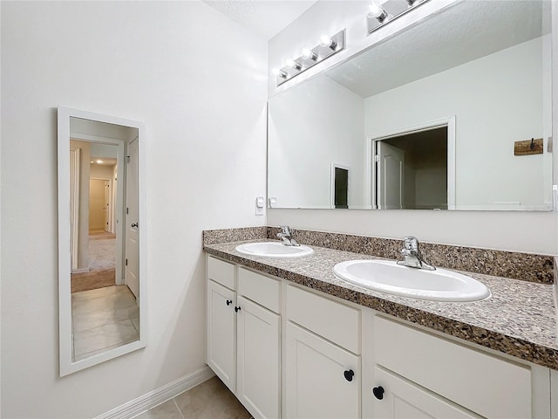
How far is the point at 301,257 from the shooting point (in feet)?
4.33

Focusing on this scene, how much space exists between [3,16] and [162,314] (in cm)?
159

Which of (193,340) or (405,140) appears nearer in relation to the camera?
(405,140)

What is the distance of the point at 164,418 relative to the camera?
136cm

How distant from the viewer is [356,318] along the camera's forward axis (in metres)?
0.82

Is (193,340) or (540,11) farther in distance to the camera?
(193,340)

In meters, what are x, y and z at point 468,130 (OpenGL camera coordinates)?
(0.81, 0.34, -1.07)

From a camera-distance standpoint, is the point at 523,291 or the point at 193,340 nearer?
the point at 523,291

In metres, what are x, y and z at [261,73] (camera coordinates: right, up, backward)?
(-0.14, 1.09, -2.02)

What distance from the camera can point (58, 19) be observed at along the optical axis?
1.19 m

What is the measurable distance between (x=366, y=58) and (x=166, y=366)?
2.16m

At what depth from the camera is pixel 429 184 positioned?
3.88ft

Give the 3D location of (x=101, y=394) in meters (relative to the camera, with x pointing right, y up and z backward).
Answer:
(-0.91, -0.95, -1.29)

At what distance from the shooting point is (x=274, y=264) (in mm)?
1126

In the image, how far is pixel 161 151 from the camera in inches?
59.0

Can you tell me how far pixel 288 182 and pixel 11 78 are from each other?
1.53m

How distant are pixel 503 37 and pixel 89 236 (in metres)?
2.06

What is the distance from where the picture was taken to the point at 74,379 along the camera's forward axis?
1.22 meters

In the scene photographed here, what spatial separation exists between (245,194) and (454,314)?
4.96 feet

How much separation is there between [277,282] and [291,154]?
3.64 ft

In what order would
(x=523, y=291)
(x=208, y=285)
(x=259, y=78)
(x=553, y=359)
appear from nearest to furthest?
1. (x=553, y=359)
2. (x=523, y=291)
3. (x=208, y=285)
4. (x=259, y=78)

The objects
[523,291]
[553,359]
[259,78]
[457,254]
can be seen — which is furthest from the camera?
[259,78]

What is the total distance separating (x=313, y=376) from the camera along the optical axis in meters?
0.96
